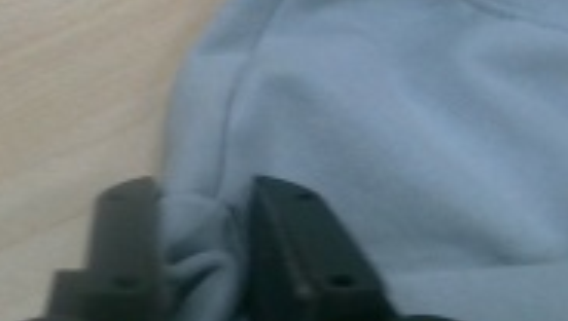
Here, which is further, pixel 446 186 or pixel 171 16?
pixel 171 16

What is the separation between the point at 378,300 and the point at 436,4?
0.085 meters

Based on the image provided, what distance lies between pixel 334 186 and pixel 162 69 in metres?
0.044

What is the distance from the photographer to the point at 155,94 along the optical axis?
4.98 inches

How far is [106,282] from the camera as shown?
7.2 cm

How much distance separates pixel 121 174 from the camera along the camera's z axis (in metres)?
0.116

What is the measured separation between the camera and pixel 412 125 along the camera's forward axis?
11.8cm

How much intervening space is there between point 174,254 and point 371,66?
0.054m

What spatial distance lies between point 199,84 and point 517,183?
5.3cm

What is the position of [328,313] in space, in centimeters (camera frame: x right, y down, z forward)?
(0.5, 1.7, 7.5)

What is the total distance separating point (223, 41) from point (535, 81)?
0.058m

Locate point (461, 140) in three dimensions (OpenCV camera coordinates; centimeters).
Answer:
(2.8, -0.3, 12.0)

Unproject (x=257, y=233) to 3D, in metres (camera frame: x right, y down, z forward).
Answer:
(-0.004, 0.010, 0.093)

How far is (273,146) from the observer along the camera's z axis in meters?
0.111

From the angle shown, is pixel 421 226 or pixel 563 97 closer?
pixel 421 226

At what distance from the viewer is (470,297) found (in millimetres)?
103

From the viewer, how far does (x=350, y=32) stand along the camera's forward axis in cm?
13.4

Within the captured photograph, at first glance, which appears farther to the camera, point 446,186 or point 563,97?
point 563,97

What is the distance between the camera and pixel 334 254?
0.082 metres

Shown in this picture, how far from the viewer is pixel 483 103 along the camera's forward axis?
0.420ft
